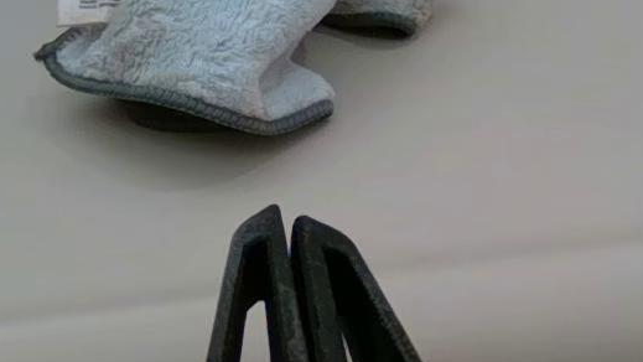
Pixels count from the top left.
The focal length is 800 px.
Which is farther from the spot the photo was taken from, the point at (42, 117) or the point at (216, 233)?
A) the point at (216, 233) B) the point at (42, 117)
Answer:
B
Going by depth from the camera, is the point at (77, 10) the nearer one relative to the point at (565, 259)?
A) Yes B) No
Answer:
B
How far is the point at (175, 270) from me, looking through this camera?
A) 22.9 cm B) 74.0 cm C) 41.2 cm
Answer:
A
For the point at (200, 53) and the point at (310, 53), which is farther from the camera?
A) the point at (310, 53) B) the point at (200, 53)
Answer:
A
